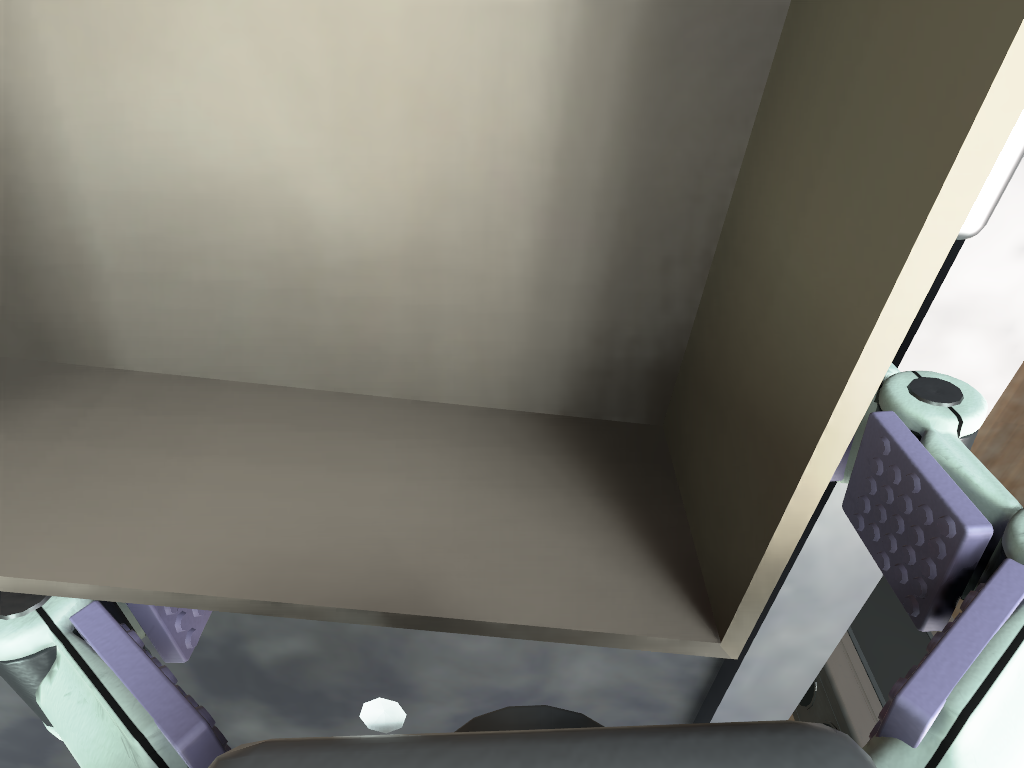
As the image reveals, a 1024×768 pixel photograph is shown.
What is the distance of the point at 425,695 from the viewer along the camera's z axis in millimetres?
227

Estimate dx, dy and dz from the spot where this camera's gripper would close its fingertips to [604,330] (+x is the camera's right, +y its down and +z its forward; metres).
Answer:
(0.012, -0.006, -0.030)

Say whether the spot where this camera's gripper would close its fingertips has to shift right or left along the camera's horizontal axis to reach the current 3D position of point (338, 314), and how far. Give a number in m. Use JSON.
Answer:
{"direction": "left", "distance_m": 0.034}

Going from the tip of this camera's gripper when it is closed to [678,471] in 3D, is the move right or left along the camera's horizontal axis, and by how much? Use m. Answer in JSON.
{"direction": "right", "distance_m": 0.024}

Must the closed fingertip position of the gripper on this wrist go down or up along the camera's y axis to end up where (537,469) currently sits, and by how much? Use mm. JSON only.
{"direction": "down", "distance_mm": 17}

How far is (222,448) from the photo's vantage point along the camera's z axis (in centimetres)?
10.3

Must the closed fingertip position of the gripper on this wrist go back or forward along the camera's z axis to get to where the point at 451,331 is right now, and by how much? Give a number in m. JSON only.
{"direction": "back", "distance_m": 0.029}

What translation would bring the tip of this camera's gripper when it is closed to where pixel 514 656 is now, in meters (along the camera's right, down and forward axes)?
(-0.003, 0.094, 0.072)

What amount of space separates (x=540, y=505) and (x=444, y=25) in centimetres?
7.0

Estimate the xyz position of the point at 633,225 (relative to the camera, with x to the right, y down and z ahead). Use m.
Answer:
(0.019, -0.025, 0.099)

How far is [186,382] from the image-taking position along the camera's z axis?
116mm

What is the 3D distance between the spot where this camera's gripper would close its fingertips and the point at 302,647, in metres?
0.14

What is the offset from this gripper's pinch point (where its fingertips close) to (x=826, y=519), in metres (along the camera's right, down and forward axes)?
(0.076, 0.037, 0.022)

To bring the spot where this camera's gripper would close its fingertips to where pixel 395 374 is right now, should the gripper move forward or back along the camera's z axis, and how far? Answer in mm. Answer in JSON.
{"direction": "back", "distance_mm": 24}

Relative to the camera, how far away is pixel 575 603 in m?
0.09

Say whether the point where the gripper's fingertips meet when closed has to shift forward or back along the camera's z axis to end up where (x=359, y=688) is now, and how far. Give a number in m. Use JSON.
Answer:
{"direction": "forward", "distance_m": 0.086}

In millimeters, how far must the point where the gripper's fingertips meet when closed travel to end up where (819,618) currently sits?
119

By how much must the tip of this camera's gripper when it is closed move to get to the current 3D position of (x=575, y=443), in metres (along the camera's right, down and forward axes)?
(0.007, 0.014, -0.026)

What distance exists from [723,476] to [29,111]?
0.368 ft

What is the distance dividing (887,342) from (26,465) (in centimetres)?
11.4
